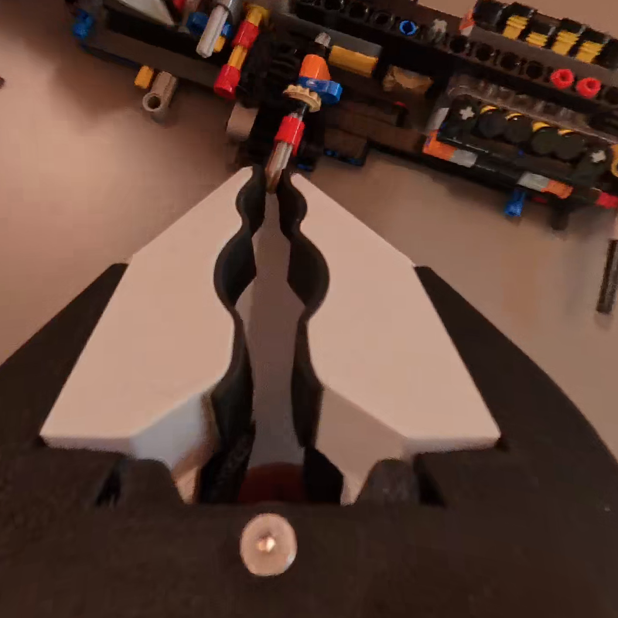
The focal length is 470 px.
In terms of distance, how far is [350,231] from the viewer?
0.342 feet

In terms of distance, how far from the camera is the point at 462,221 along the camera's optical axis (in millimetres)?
166

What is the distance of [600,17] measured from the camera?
6.97 inches

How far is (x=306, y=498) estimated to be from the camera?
0.155 m

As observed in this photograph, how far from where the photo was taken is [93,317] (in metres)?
0.081

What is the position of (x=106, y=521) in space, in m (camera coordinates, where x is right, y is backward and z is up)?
(-0.022, -0.055, -0.022)

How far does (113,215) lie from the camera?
0.500ft

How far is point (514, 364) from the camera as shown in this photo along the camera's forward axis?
0.080m

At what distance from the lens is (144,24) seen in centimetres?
14.4

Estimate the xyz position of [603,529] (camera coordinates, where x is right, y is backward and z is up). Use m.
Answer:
(0.033, -0.064, -0.024)

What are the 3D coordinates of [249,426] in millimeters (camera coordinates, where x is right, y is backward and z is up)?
(-19, -152, -33)

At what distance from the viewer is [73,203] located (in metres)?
0.151
